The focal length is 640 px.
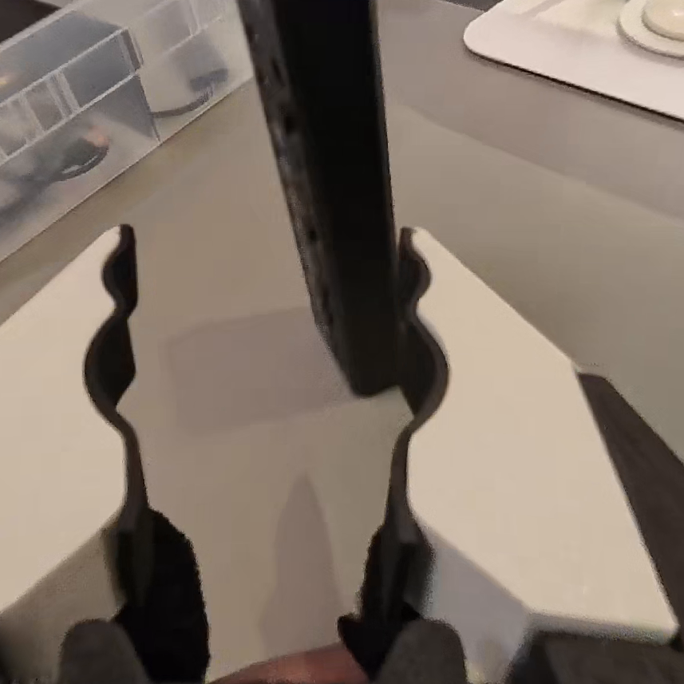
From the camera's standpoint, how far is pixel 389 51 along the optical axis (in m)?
0.411

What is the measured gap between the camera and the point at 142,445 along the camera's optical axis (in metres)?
0.254

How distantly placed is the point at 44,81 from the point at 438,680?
32.1 cm

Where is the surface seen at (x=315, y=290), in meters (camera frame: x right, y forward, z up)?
(-0.011, 0.233, 0.020)

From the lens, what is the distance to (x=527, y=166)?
12.90 inches

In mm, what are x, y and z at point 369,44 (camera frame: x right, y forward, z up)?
(5, 145, 69)

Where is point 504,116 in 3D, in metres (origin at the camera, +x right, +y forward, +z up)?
(0.086, 0.354, 0.125)

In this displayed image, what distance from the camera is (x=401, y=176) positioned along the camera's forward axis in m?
0.335

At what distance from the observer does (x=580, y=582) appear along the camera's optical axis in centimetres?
7.0

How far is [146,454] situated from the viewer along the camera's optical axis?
251 mm

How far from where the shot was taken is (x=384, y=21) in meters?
0.436

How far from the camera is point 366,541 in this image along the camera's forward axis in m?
0.224

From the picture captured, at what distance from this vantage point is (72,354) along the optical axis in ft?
0.299
